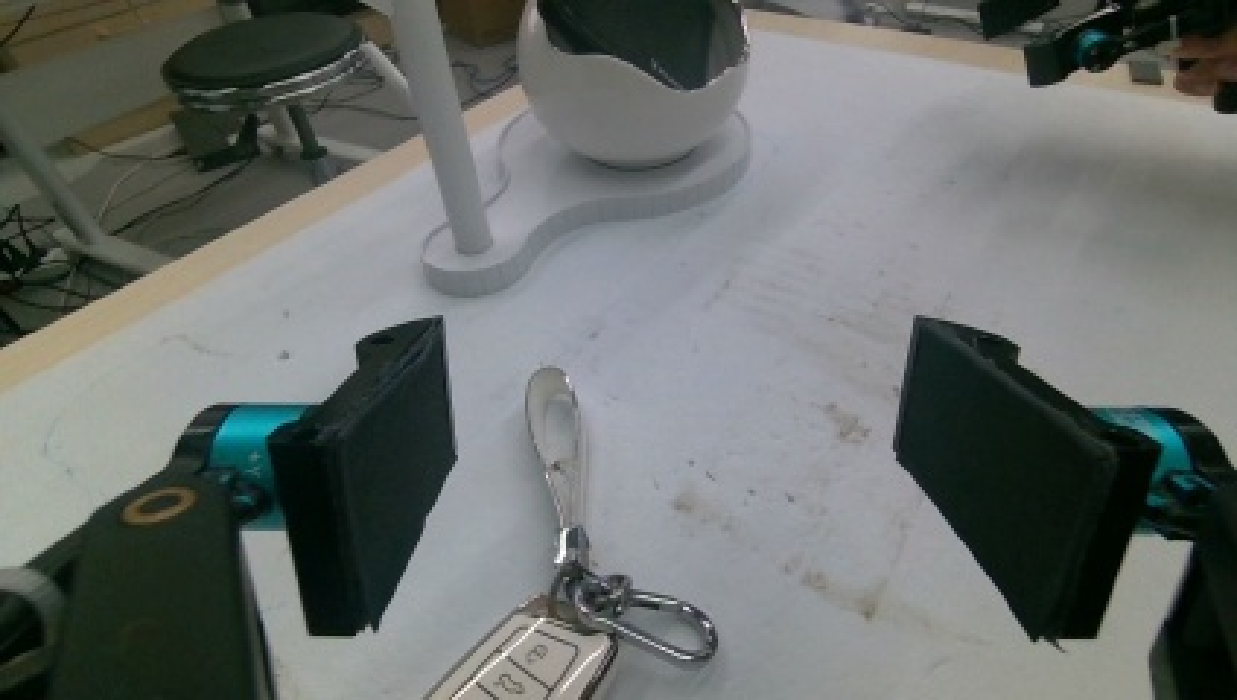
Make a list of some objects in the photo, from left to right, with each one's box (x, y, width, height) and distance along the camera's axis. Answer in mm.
black round stool: [163, 12, 202, 169], 965 mm
white curved stand: [423, 114, 327, 184], 372 mm
car key fob: [426, 595, 192, 105], 183 mm
silver metal keychain: [429, 368, 289, 332], 185 mm

